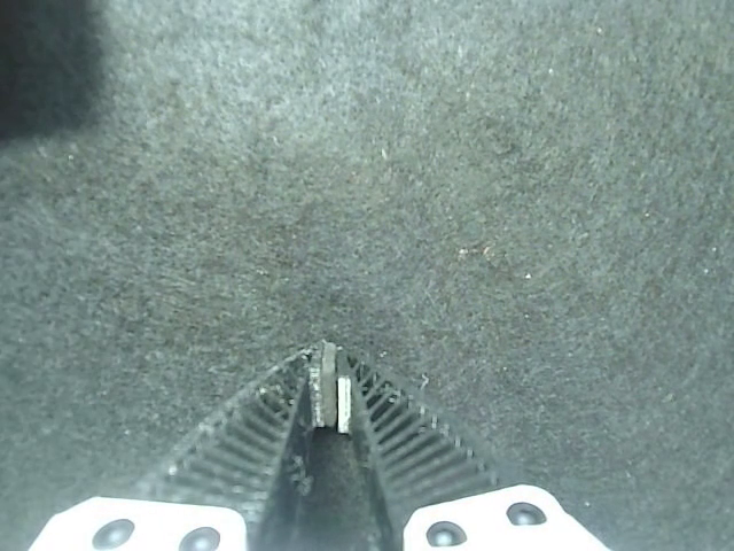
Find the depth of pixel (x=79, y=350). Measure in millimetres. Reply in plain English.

Seen from the camera, pixel (x=79, y=350) lies at a depth of 129 mm.

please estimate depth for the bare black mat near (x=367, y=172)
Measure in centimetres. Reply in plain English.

In this image, the depth of the bare black mat near (x=367, y=172) is roughly 12.8 cm.

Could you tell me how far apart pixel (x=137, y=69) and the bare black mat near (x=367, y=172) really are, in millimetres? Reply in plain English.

The actual distance between pixel (x=137, y=69) and the bare black mat near (x=367, y=172) is close to 59 mm.

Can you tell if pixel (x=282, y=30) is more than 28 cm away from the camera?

No.

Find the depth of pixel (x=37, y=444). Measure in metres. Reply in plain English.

The depth of pixel (x=37, y=444) is 0.132 m.

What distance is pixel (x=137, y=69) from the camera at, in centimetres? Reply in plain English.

The depth of pixel (x=137, y=69) is 12.3 cm.

